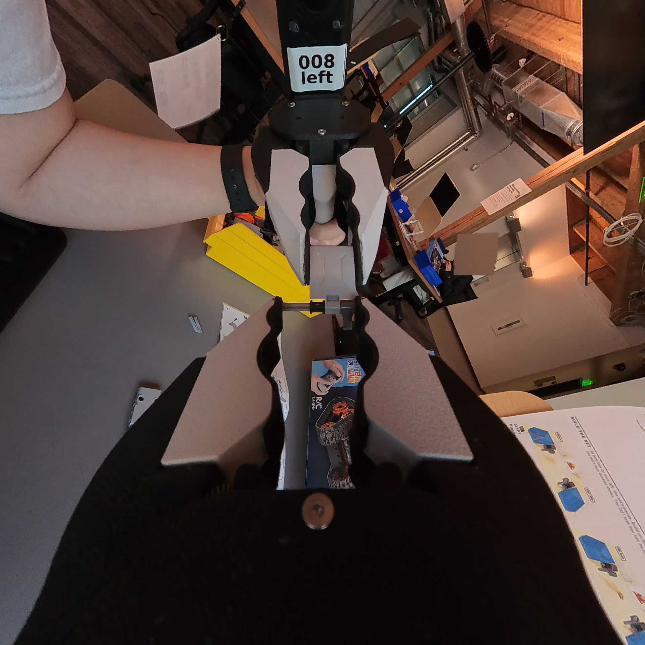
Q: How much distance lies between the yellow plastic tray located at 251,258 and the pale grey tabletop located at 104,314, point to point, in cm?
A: 22.3 cm
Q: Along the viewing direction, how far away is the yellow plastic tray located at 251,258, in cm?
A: 45.9 cm
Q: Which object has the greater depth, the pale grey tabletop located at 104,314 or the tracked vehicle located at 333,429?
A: The tracked vehicle
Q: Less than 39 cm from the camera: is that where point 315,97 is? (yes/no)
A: Yes
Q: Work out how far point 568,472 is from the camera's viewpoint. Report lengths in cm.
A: 38.1 cm
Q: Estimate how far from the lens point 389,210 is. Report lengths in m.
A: 2.805 m
